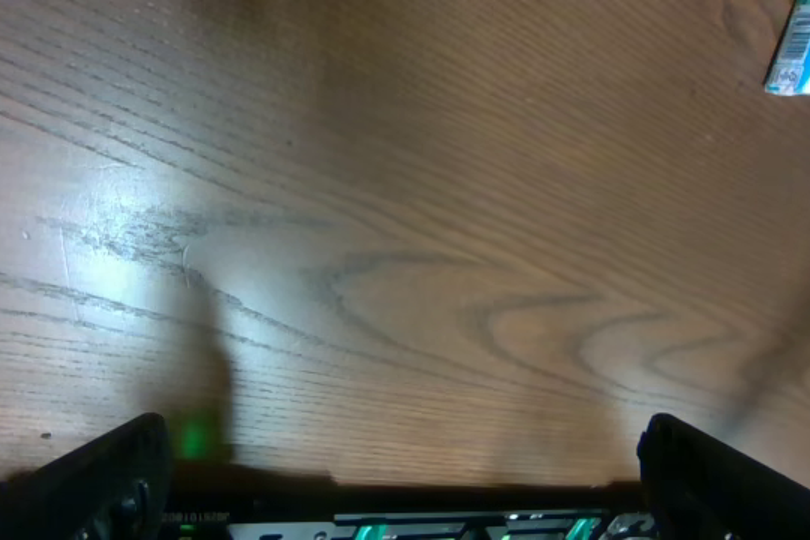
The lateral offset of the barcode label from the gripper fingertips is 0.24 m right.
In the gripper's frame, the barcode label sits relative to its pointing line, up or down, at 0.08 m up.
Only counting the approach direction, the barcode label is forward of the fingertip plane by 0.26 m.
